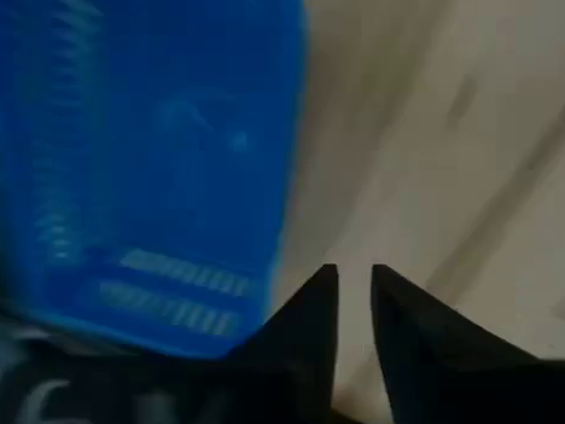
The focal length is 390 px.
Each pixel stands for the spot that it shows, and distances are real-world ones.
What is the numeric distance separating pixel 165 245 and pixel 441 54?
16.2 cm

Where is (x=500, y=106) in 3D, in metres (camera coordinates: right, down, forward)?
(0.087, -0.042, 0.147)

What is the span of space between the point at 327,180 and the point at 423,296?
0.347 feet

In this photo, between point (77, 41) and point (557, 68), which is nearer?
point (557, 68)

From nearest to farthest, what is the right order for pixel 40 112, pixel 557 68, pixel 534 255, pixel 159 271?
pixel 557 68 < pixel 534 255 < pixel 40 112 < pixel 159 271

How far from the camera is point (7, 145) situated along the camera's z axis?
7.78 inches

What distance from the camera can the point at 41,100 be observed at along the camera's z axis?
0.621 feet

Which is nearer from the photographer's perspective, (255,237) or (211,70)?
(211,70)

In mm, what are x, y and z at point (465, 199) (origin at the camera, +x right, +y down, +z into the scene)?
(82, -5, 167)

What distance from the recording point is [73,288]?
206 mm

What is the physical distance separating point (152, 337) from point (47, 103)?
11.9 cm

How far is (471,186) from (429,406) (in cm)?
12.3

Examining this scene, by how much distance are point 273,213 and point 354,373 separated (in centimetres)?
11.5

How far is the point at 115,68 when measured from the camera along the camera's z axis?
0.593 ft

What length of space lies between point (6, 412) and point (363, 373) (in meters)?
0.219

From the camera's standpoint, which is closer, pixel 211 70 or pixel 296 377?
pixel 296 377

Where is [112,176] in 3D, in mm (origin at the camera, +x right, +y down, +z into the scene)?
(-84, -17, 206)

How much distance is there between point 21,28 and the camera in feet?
0.582

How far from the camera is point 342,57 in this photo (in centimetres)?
15.6

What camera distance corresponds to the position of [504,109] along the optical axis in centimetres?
14.7

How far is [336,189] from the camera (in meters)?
0.182

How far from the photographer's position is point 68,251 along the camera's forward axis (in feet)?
0.679

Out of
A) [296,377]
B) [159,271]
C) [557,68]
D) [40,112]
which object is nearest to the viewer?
[296,377]
